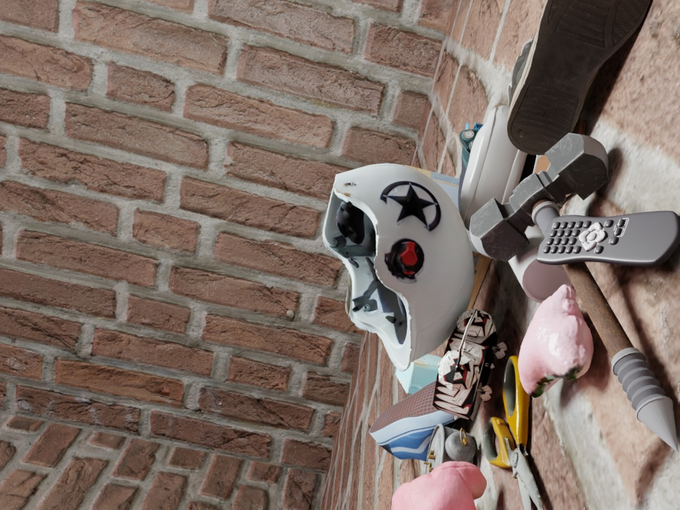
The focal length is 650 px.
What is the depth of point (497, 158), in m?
0.886
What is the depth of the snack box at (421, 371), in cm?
108.5
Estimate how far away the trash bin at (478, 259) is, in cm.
110.1
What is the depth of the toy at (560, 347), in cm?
57.7
